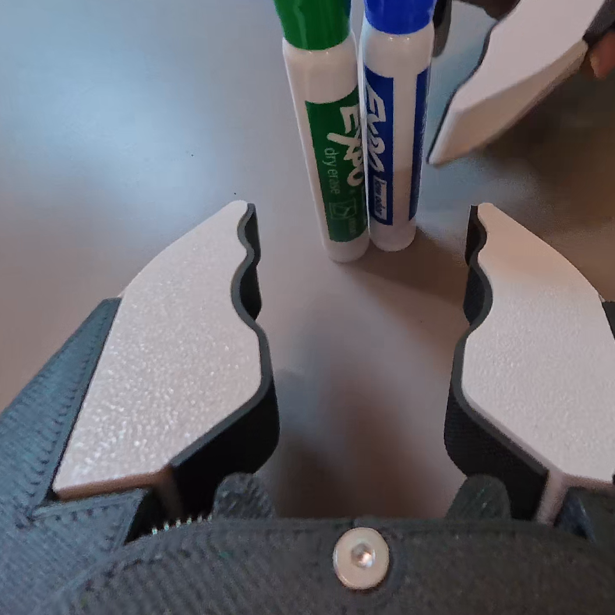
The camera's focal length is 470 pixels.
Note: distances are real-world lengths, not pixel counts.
What's the spatial distance between pixel (173,456) and pixel (539,146)? Roughly is fine. Spell it out.
=> Nineteen centimetres.
At what distance from the camera does pixel (346,372) appear? Roughly is fine. Spell it out.
=> Sixteen centimetres.
How much is the distance from pixel (294,424) to pixel (141,453)? Roughly is fine. Spell it out.
=> Nine centimetres.
Guess how far pixel (539,146) is from the lens. Roughly is fine. Spell it out.
=> Nineteen centimetres.
Pixel (294,424) or pixel (173,456), which one's closer?
=> Pixel (173,456).
Are the camera and pixel (141,453) separated by more than 4 centimetres? Yes or no?
=> Yes.
From the camera, how far is pixel (561,309)? Roughly is fine. Spell it out.
=> Eight centimetres.
